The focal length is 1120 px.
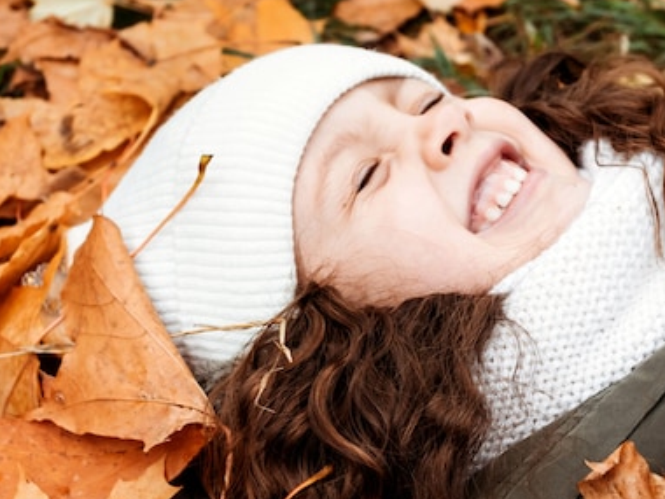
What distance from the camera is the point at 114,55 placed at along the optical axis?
2.78 meters

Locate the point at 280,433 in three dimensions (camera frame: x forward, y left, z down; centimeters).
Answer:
(187, 9, 30)

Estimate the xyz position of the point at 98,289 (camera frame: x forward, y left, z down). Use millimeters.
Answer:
(1953, 404, 69)

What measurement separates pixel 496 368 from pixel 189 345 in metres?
0.56

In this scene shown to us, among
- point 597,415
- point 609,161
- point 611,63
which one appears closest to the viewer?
point 597,415

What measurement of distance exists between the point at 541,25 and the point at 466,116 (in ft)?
3.14

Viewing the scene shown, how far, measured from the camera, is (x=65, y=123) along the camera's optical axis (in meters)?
2.69

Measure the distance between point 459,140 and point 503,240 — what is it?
228mm

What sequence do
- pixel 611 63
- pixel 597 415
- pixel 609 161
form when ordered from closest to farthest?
pixel 597 415, pixel 609 161, pixel 611 63

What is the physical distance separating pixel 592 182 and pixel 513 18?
1.02 m

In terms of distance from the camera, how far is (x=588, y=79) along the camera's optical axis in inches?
98.9

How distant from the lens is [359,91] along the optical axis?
2.20 metres

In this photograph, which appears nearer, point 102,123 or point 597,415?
point 597,415

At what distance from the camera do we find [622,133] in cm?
231

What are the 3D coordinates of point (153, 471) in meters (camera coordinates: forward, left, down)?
(1.80, 0.29, 0.35)

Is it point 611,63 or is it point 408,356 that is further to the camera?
point 611,63

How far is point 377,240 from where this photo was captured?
1.97 meters

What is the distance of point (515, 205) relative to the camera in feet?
6.75

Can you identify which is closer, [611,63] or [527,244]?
[527,244]

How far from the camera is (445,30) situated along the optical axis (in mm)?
2977

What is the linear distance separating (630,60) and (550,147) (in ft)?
1.95

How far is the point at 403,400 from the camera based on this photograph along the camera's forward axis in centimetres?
187

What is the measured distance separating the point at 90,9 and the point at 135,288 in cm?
124
